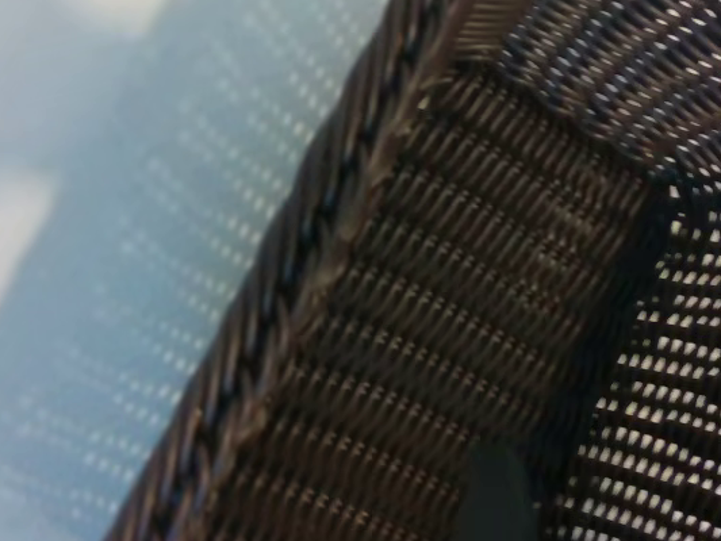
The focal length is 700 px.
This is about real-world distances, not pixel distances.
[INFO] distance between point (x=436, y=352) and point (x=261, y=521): 87 mm.
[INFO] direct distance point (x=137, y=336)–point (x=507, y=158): 153 mm.
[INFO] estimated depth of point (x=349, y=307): 257 mm.
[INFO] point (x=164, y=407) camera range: 256 mm.
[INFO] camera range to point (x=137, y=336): 251 mm.
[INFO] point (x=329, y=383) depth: 257 mm.
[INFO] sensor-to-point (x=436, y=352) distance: 268 mm.
